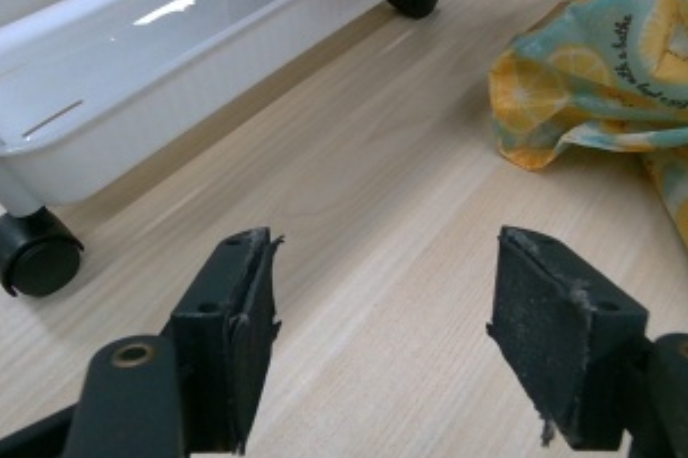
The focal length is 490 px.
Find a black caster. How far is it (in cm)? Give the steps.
Location: (32, 248)
Endpoints: (0, 216), (60, 287)
Span in pixels = √((60 − 0)² + (287 − 216)²) = 93 px
Actual span ≈ 4.1 cm
Distance = focal length × actual span ÷ span in pixels = 490 × 4.1 ÷ 93 = 21.6 cm
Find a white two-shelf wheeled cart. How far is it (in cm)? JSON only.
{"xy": [62, 60], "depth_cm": 29.8}
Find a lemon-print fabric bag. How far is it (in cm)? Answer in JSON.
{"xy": [664, 71], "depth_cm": 20.5}
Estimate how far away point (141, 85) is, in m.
0.210
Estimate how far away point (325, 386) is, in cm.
20.0
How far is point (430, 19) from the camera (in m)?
0.374
